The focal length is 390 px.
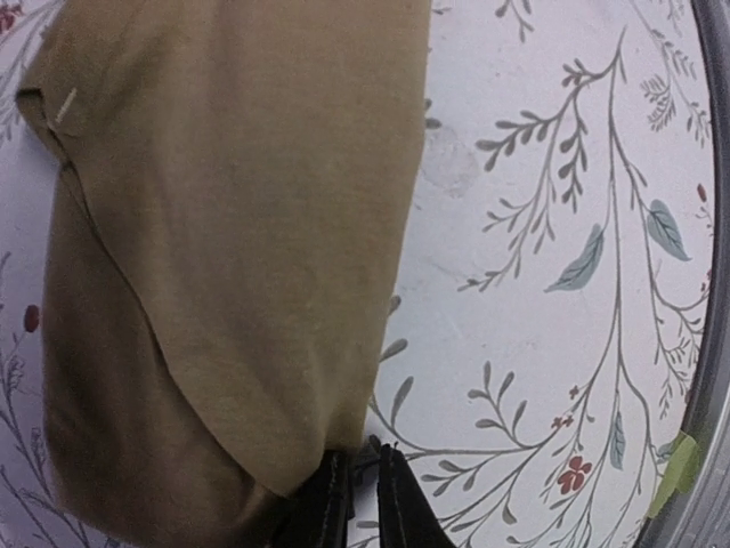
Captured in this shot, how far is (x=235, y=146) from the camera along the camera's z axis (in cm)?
7.7

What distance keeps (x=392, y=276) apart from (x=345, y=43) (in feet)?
0.182

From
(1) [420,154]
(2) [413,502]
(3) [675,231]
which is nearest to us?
(2) [413,502]

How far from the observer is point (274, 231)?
3.13 inches

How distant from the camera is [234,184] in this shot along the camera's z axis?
0.077 m

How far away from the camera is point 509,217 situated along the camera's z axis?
98mm

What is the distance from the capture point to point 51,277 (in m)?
0.075

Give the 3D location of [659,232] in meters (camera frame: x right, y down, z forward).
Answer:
(0.105, -0.013, 0.109)

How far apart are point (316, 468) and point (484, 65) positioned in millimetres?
113

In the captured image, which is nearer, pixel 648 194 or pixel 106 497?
pixel 106 497

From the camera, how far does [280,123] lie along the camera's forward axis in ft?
0.254

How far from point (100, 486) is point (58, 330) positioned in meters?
0.045

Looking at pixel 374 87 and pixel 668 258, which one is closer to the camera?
pixel 374 87

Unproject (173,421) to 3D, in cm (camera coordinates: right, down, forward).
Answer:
(-4.4, 3.6, 8.0)

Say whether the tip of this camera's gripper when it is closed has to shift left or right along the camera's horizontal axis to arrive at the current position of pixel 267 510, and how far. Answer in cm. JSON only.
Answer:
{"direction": "left", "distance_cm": 2.4}

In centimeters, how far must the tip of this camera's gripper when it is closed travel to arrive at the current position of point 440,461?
2.4

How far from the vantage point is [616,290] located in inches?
4.21

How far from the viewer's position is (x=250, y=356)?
0.081m

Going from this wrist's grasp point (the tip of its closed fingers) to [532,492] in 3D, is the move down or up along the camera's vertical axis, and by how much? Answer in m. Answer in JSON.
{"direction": "down", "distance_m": 0.024}

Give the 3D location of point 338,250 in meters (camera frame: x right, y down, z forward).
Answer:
(-0.005, -0.004, 0.083)

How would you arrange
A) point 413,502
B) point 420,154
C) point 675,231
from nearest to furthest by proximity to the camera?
1. point 413,502
2. point 420,154
3. point 675,231

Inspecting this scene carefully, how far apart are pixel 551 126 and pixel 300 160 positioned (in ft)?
0.238

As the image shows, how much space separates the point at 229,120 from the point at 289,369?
0.182 ft

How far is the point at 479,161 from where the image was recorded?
0.095 m

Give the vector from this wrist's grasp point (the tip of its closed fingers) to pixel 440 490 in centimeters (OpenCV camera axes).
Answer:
(2.3, 1.4, 0.8)

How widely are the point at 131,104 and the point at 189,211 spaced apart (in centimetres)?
3.0
